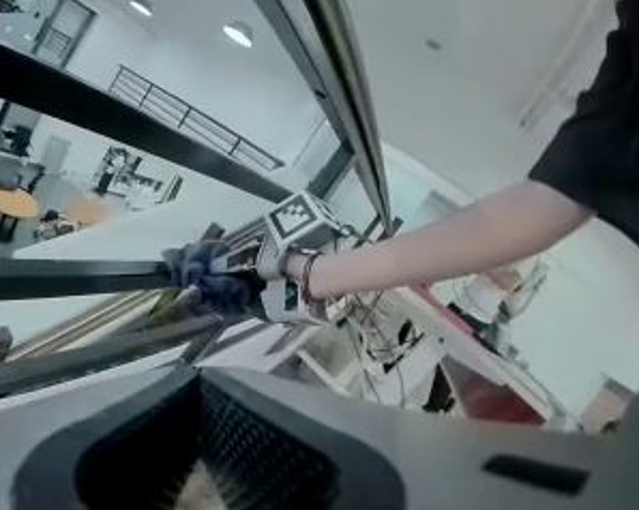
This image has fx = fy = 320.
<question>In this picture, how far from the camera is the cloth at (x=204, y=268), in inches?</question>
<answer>roughly 19.4 in</answer>
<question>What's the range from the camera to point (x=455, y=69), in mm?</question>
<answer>roughly 3706 mm</answer>
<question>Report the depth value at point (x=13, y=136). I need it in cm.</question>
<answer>roughly 519.3 cm</answer>
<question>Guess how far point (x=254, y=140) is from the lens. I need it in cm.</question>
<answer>roughly 624.0 cm</answer>
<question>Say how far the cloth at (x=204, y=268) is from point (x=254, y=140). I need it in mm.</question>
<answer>roughly 6297 mm</answer>
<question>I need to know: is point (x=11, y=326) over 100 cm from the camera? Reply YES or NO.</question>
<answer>YES</answer>
